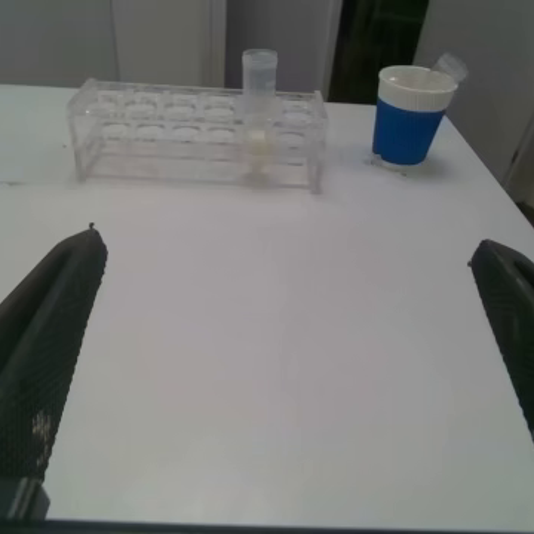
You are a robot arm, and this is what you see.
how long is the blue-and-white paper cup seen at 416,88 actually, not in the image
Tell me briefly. Roughly 10 cm at its longest.
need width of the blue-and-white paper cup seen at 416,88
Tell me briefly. Close to 6 cm.
